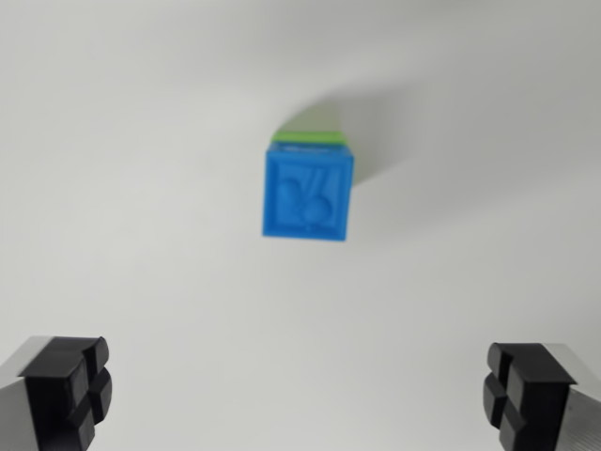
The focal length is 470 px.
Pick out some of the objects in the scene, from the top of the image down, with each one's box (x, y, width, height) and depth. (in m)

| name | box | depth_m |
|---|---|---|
| green block | [272, 131, 75, 14] | 0.351 |
| blue block | [263, 142, 90, 99] | 0.292 |

